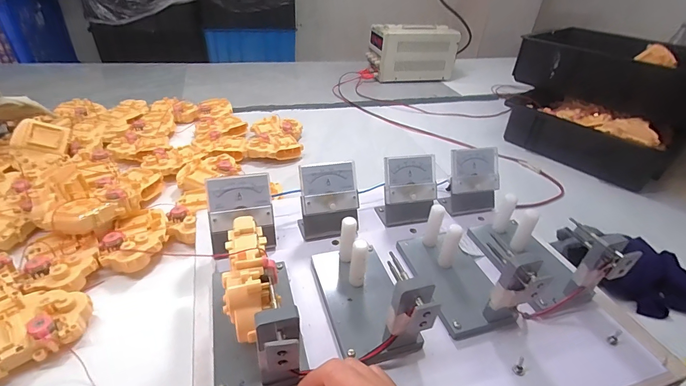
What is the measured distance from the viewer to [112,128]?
2.150ft

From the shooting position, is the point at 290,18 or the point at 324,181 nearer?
the point at 324,181

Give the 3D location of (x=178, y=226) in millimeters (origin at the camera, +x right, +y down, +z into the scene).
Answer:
(-217, 44, 456)

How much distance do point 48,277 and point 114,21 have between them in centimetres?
176.2

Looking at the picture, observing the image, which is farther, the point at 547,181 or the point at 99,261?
the point at 547,181

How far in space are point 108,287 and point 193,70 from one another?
784 mm

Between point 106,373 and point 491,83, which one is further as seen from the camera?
point 491,83

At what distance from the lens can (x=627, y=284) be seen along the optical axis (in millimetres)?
457

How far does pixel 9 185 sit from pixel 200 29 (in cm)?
167.1

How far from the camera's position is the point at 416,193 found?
423mm

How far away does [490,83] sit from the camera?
4.019 feet

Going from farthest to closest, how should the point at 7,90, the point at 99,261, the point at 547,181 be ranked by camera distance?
the point at 7,90 > the point at 547,181 > the point at 99,261

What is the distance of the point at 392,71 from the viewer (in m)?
1.104

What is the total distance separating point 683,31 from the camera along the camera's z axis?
173.5 centimetres

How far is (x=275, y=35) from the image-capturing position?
78.45 inches

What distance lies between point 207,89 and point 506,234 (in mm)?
832

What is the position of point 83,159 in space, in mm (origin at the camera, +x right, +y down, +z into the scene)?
(-418, -54, 558)

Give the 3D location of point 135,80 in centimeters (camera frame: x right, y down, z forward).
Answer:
(-56.1, -30.5, 93.9)

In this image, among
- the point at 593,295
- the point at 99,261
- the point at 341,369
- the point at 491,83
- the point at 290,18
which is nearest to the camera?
the point at 341,369

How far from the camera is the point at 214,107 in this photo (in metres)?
0.775

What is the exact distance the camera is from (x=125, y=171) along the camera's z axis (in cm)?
55.2

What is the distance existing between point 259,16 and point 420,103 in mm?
1332

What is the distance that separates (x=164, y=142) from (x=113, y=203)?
0.238m
